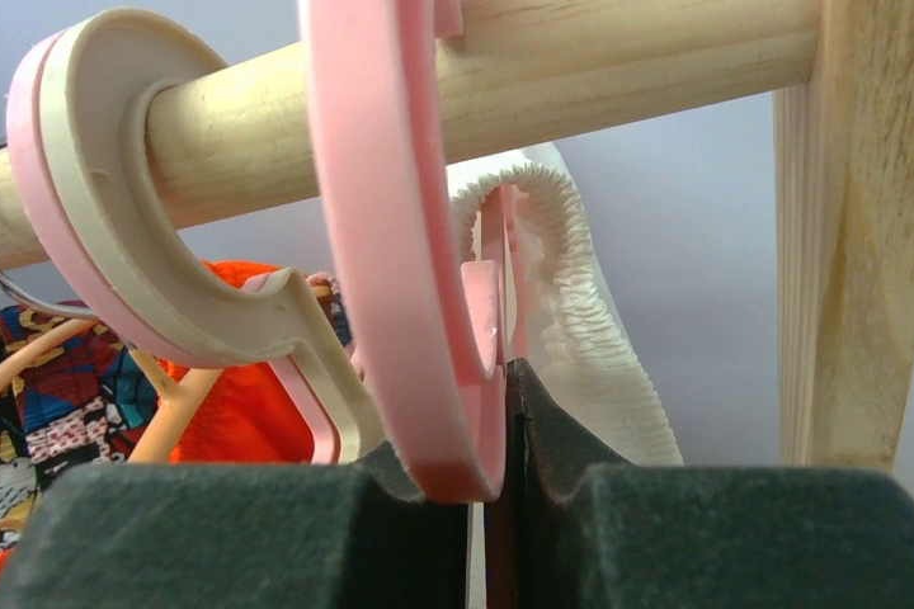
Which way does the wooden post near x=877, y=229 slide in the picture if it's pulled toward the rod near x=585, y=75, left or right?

Left.

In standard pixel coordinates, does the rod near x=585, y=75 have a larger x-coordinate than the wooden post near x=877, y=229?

No.

